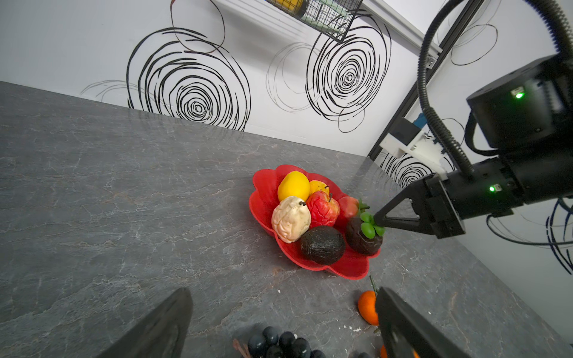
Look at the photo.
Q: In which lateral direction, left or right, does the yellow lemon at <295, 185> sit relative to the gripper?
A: right
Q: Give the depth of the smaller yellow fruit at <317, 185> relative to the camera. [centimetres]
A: 42.0 cm
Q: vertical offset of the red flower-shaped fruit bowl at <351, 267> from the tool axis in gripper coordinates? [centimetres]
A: 16.3 cm down
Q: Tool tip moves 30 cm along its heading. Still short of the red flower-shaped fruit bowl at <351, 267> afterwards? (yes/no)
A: no
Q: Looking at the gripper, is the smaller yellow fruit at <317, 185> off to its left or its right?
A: right
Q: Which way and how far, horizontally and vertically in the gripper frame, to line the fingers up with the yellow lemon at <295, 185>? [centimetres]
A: 2.5 cm right, 9.0 cm down
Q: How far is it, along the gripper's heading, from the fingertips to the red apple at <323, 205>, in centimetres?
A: 23.8 cm
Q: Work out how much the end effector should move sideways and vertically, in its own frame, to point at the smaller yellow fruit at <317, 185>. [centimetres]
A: 7.3 cm right, 10.7 cm down
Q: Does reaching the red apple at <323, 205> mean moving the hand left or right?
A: right
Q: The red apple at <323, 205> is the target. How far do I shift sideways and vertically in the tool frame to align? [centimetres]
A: 7.2 cm right, 10.7 cm down
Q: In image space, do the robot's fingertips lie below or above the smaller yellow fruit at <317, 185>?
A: below
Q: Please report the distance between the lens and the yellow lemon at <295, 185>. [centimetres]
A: 38.3 cm
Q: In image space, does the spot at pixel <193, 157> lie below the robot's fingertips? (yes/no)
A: no
